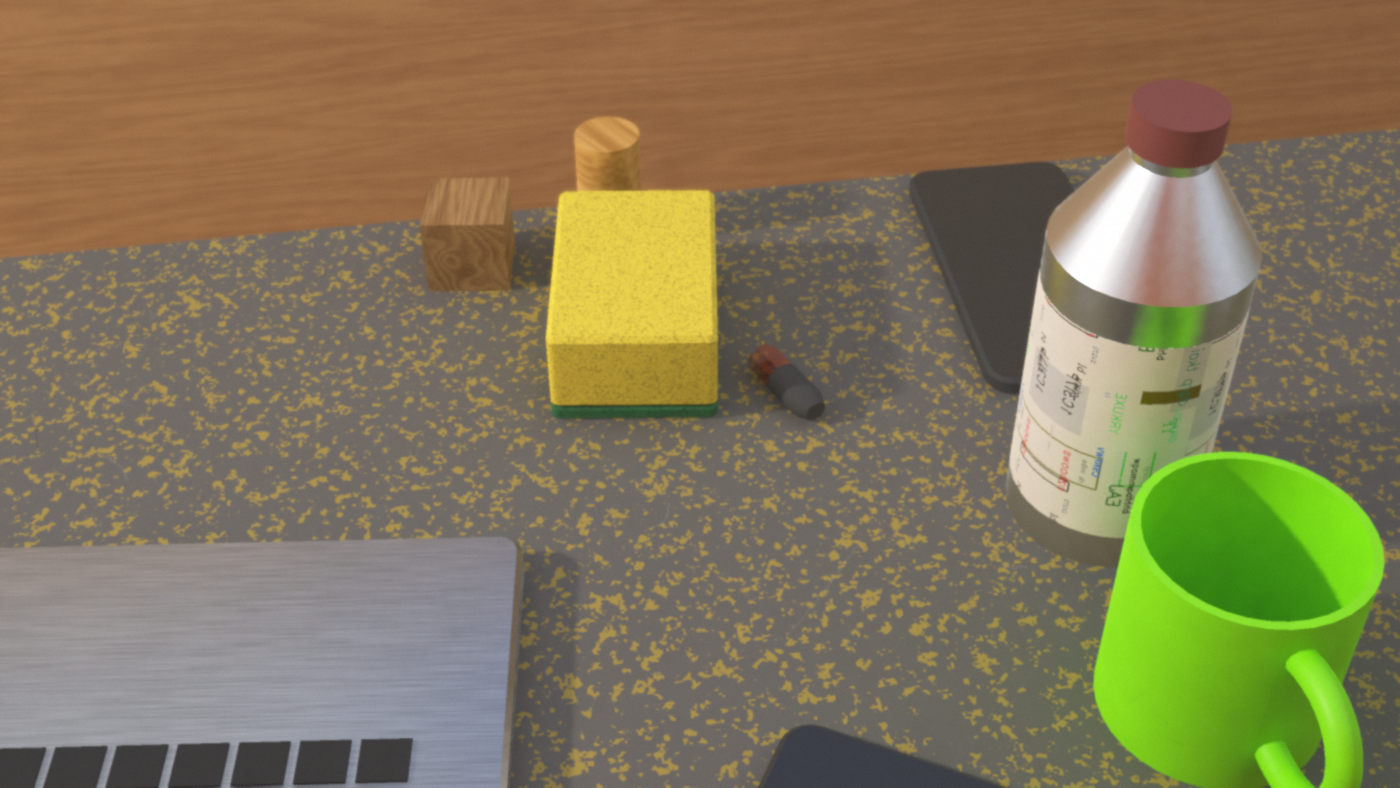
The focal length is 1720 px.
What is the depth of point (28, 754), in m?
0.533
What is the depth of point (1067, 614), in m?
0.592
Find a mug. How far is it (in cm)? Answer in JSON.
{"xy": [1224, 667], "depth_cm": 50.2}
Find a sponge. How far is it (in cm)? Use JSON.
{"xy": [634, 306], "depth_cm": 65.7}
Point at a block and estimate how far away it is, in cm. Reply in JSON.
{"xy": [468, 234], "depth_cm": 71.1}
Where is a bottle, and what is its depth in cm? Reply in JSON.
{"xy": [1132, 325], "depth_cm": 53.9}
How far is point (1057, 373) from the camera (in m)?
0.569
